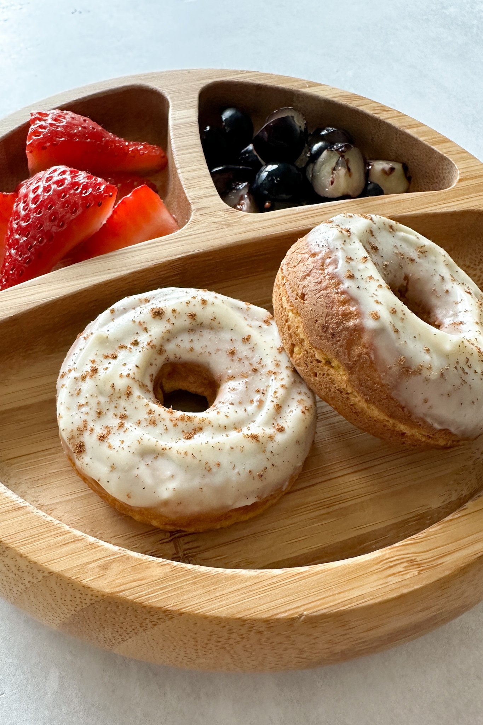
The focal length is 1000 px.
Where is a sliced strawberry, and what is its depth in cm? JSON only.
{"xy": [85, 146], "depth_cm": 29.7}
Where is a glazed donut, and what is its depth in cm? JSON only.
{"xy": [181, 441], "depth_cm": 23.9}
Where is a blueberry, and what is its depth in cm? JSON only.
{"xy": [282, 136], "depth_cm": 29.8}
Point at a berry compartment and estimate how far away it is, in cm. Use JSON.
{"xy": [335, 116], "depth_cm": 31.8}
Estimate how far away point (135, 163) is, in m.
0.31
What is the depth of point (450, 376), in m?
0.24
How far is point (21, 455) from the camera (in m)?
0.26
